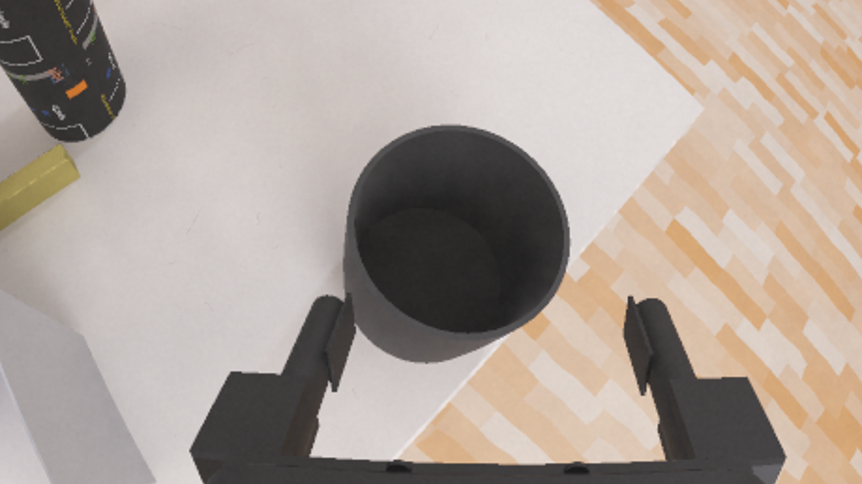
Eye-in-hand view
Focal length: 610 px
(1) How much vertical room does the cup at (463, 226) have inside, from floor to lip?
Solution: 7.7 centimetres
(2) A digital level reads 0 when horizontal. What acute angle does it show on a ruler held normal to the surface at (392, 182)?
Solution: 2°
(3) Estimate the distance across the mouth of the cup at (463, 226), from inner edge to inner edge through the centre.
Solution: 8.1 centimetres
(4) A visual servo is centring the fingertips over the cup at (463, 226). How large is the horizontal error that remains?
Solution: 4.0 centimetres
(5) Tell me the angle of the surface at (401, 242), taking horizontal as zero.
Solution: 0°
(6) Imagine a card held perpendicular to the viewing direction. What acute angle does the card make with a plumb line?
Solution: 68°
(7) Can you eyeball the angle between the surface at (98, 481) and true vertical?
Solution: 0°
